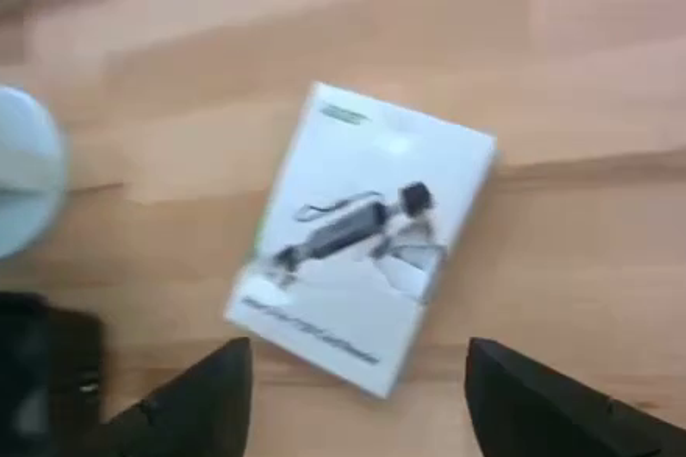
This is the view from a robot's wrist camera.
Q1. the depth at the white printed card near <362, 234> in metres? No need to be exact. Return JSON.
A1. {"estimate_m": 0.23}

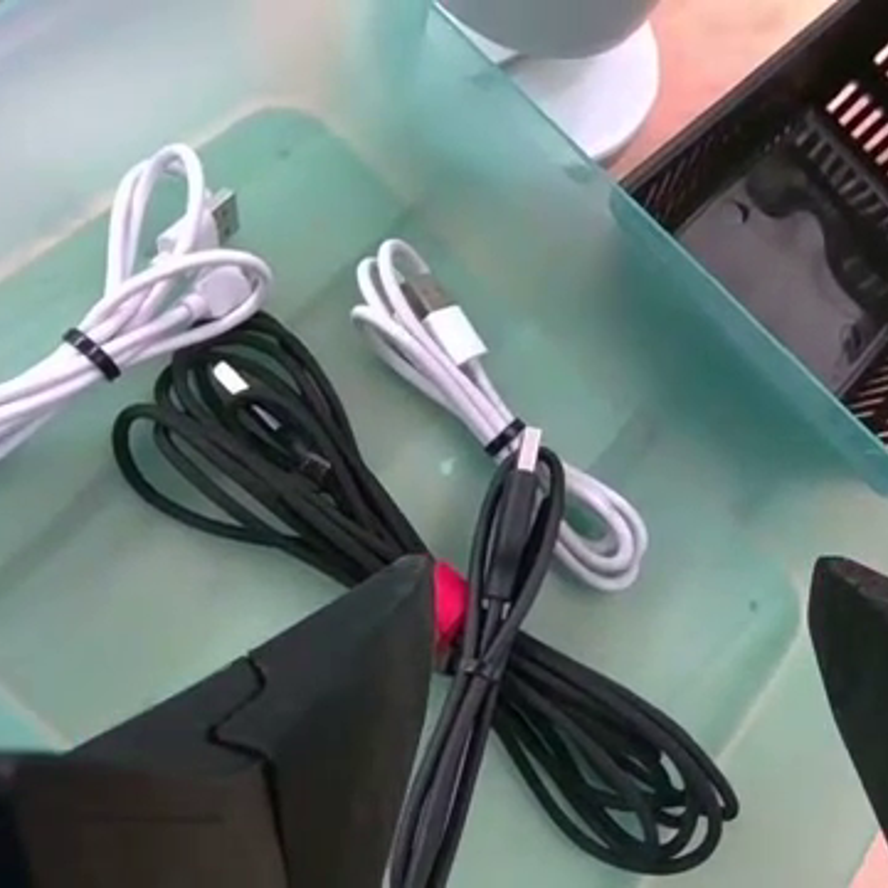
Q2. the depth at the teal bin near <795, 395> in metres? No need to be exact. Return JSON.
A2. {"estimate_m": 0.21}

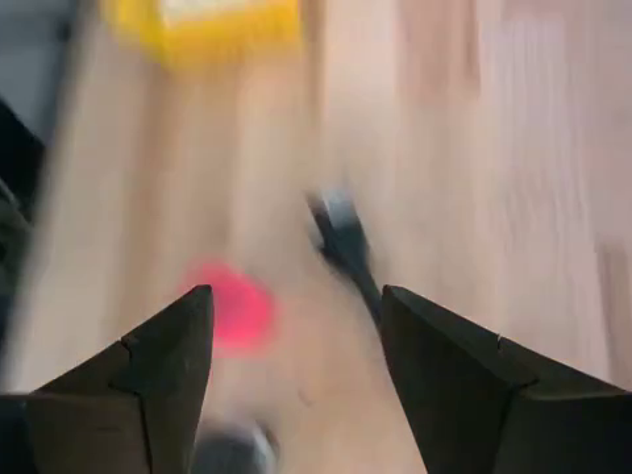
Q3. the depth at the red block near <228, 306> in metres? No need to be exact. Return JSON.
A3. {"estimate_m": 0.19}

